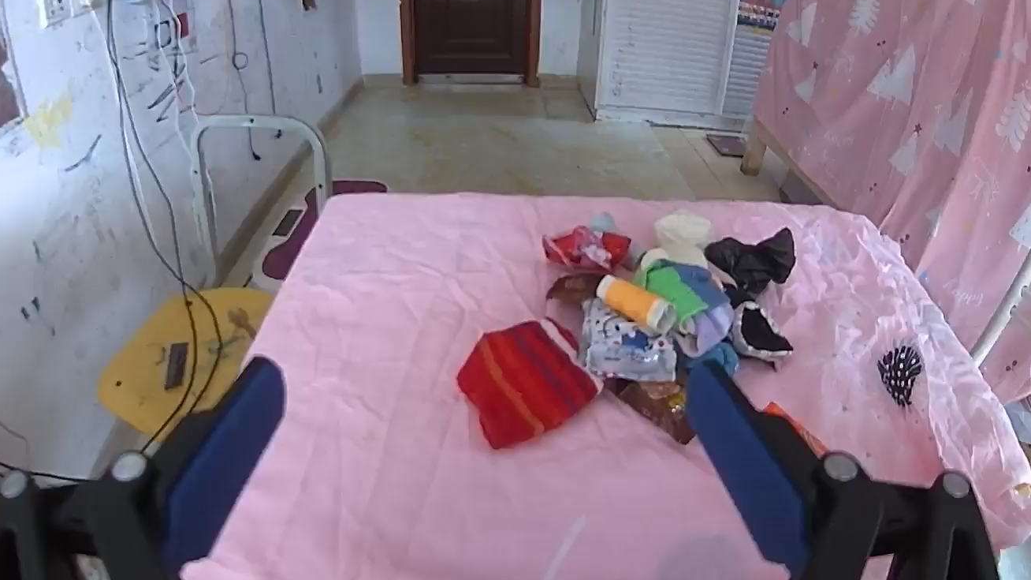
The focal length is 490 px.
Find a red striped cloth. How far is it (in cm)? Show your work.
Location: (522, 377)
Edge pixels: (474, 405), (575, 352)
Size in the image = sqrt((575 - 474)^2 + (405 - 352)^2) = 114 px
Physical size: about 6.4 cm
Depth = focal length * physical size / size in the image = 490 * 6.4 / 114 = 27.5 cm
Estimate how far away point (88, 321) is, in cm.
82.1
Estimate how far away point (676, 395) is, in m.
0.245
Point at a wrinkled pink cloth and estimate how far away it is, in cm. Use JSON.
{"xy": [395, 559], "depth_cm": 18.4}
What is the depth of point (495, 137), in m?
2.403
